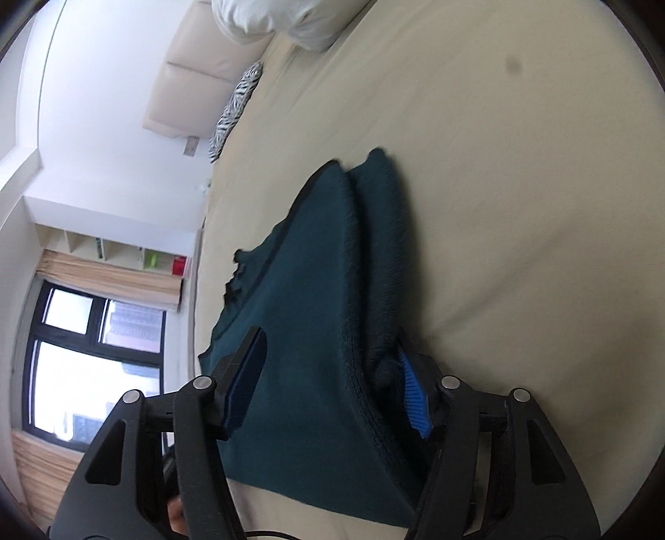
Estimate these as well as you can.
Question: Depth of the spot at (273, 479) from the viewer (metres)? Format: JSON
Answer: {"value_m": 0.165}

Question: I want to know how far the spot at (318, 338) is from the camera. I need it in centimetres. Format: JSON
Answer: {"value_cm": 16.0}

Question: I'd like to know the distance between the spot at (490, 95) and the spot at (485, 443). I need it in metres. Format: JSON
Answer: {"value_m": 0.168}

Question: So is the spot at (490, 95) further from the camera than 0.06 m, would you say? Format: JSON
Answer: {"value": true}

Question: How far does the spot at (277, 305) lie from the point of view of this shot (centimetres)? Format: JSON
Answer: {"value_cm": 20.9}

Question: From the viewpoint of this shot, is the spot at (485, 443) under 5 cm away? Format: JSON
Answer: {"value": false}

